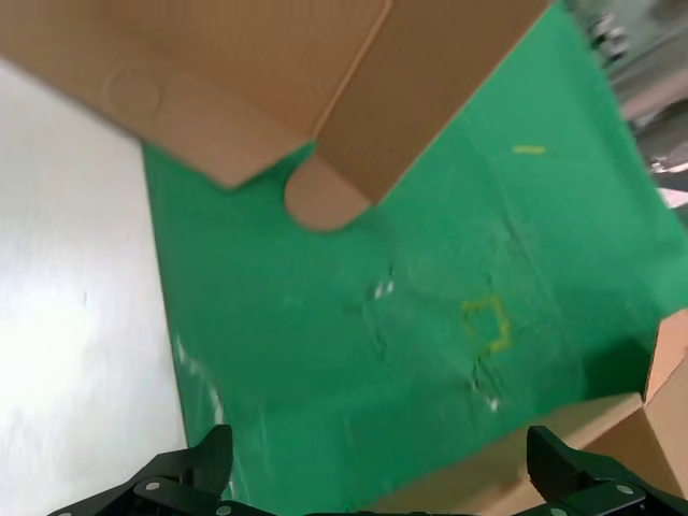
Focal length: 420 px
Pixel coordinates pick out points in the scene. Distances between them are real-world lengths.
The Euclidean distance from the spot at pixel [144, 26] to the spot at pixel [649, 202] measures 54 cm.
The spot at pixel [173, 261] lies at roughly 19 cm from the camera.
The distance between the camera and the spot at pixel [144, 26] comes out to 21 cm.
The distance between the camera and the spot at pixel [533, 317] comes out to 31 cm.
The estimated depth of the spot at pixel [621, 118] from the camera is 55 cm.
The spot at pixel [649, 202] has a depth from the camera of 49 cm.
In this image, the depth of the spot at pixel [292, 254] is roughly 23 cm.
